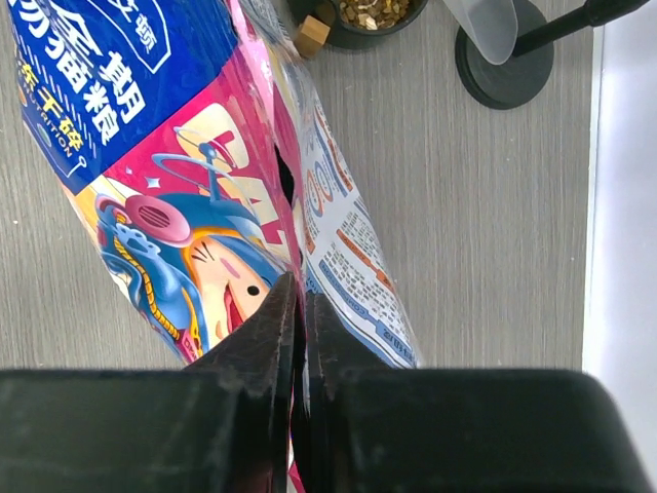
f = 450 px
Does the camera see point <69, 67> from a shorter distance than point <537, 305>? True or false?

True.

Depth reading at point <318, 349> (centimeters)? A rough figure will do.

9 cm.

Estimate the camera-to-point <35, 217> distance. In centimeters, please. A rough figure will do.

34 cm.

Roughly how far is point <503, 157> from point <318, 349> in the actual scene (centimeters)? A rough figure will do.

44 cm.

